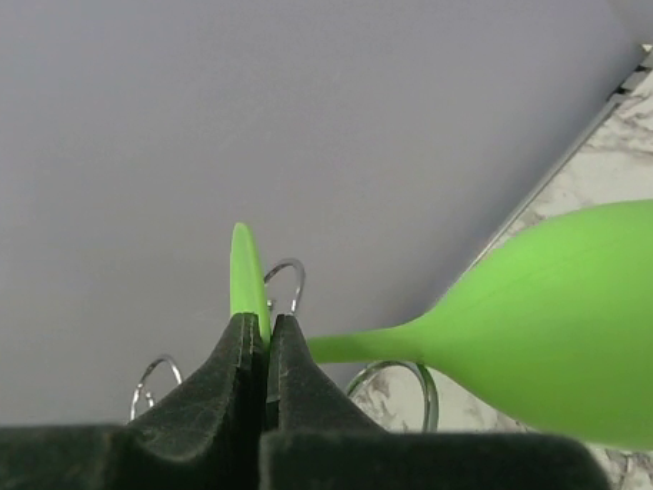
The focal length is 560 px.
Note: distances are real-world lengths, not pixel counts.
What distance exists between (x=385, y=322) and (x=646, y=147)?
342 mm

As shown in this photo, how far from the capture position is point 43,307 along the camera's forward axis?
57.1 centimetres

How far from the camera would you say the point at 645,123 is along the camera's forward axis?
1.907 ft

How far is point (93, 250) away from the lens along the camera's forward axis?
56.3cm

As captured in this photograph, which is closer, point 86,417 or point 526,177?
point 86,417

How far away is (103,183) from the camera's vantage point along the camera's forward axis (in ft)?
1.77

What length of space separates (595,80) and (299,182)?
1.197 ft

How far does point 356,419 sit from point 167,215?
0.53m

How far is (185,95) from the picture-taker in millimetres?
531

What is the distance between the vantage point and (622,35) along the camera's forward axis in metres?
0.65

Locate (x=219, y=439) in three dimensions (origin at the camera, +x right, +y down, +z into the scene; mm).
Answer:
(-13, 24, 69)

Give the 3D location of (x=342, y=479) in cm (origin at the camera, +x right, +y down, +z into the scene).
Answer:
(0.1, 1.3, 3.1)

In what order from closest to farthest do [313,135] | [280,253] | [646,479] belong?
[646,479]
[313,135]
[280,253]

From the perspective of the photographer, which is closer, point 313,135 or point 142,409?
point 313,135

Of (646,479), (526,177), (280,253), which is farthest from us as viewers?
(526,177)

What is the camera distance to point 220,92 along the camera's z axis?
0.54 m

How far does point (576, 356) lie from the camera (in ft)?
0.50

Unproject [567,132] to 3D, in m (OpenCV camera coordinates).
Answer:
(0.285, -0.133, 0.679)

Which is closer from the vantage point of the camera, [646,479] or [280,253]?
[646,479]

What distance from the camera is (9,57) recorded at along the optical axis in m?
0.47

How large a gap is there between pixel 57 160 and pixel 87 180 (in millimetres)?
33

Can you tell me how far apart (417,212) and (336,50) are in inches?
8.27

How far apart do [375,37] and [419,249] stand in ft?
0.83
